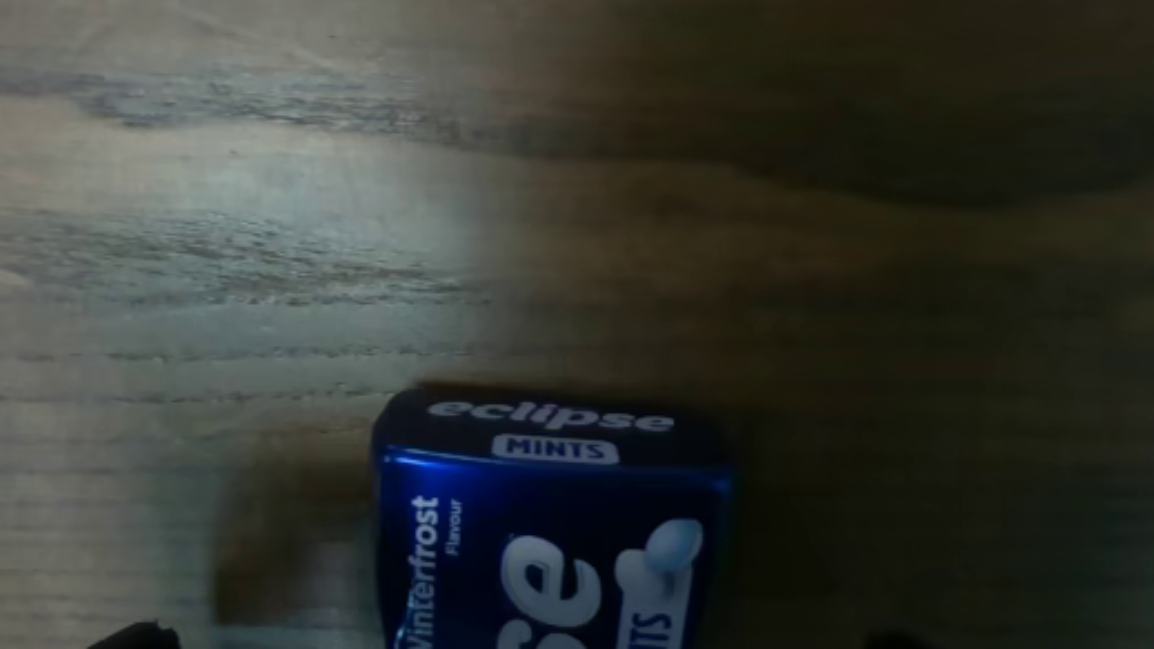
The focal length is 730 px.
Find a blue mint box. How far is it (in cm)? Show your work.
Location: (554, 578)
Opposite edges: (381, 594), (703, 594)
Size in the image = 703 - 381 = 322 px
Real size: about 3.4 cm
Distance = focal length * real size / size in the image = 730 * 3.4 / 322 = 7.7 cm
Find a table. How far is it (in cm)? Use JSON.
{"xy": [87, 267], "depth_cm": 8.9}
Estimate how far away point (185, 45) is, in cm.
8.1
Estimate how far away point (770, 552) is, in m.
0.100
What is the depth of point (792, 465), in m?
0.096
